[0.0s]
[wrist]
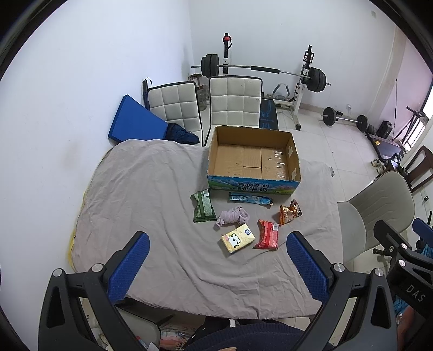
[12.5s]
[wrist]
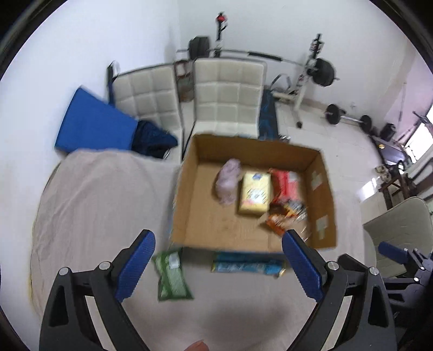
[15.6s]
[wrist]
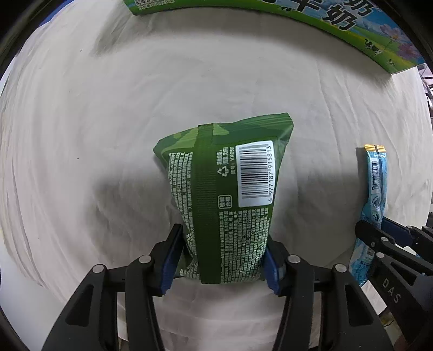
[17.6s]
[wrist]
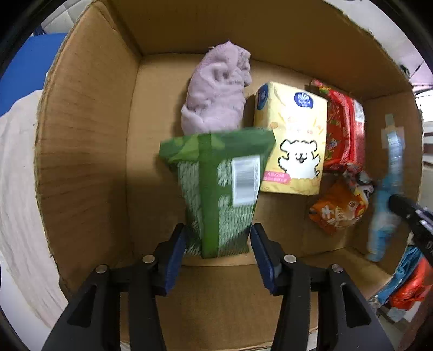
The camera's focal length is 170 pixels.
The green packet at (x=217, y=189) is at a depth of 9.4 cm.
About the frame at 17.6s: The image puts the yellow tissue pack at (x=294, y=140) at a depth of 10.9 cm.
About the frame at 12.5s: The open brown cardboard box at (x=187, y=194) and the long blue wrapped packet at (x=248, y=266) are 21.4 cm apart.
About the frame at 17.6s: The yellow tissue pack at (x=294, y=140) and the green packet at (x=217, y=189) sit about 6.7 cm from each other.
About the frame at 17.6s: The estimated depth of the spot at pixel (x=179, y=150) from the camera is 9.0 cm.
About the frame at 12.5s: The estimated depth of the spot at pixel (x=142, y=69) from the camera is 66.3 cm.
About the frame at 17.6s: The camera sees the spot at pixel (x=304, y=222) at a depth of 16.7 cm.
